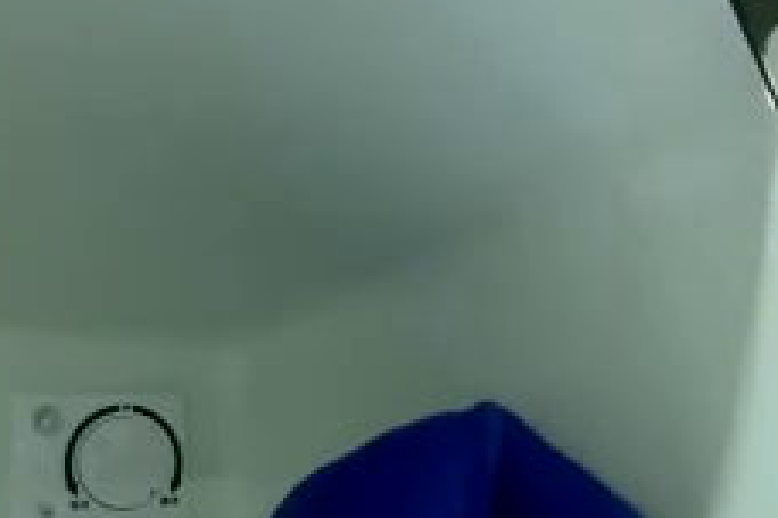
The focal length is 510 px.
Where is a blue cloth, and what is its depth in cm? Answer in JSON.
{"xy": [448, 502], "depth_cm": 10.1}
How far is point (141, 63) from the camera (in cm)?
6.5
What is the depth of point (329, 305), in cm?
16.3
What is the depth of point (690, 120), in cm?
8.1
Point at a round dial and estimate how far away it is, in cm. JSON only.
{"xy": [121, 458], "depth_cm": 18.3}
